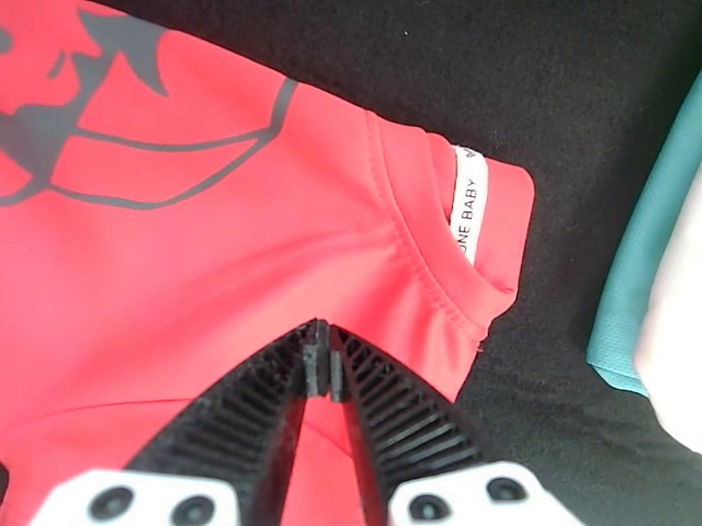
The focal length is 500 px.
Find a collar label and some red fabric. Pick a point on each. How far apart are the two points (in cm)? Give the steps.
Collar label: pixel (470, 203), depth ~ 16.3 cm
Red fabric: pixel (221, 253), depth ~ 17.0 cm
Gap in the image plane ~ 8.5 cm
Depth gap = 17.0 - 16.3 = 0.7 cm
Total distance = sqrt(gap in the image plane**2 + depth gap**2) = sqrt(8.5**2 + 0.7**2) = 8.5 cm
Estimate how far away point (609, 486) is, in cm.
20.7
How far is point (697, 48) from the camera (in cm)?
18.5
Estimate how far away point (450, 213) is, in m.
0.16
